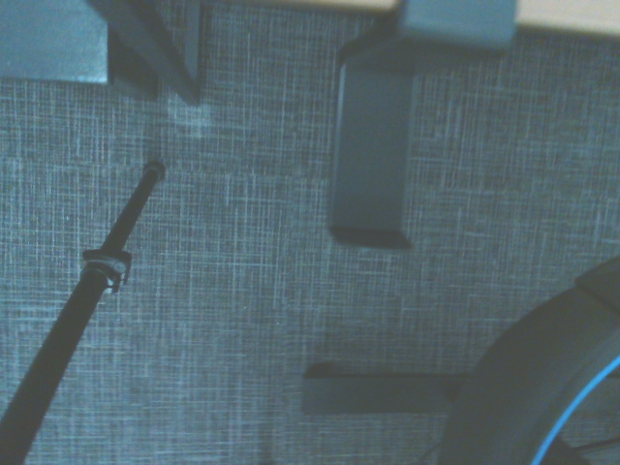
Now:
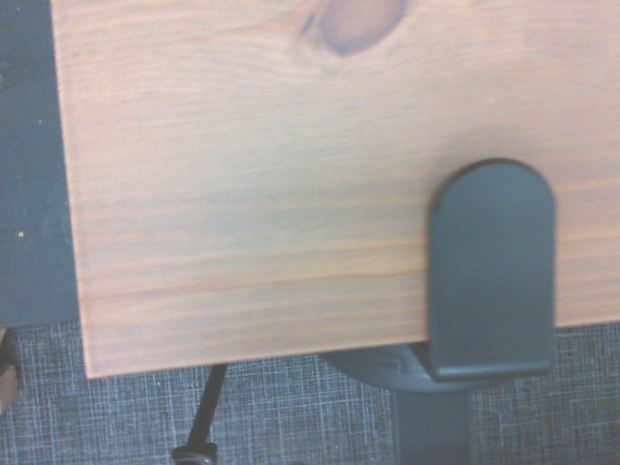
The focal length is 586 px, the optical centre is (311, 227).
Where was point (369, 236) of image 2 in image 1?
out of view
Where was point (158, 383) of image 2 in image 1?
[68, 221]
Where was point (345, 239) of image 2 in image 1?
out of view
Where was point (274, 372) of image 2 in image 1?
[191, 228]
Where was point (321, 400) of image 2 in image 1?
[234, 262]
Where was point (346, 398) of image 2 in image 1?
[259, 263]
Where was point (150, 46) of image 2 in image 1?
out of view
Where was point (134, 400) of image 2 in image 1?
[40, 235]
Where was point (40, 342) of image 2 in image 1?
out of view
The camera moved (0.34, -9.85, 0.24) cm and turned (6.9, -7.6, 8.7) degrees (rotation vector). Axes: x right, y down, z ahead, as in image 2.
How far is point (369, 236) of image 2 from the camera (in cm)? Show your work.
Same point in image 1: out of view, so can't triangulate
Depth ≈ 18.4 cm
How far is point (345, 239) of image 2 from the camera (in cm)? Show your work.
Same point in image 1: out of view, so can't triangulate
Depth ≈ 18.4 cm
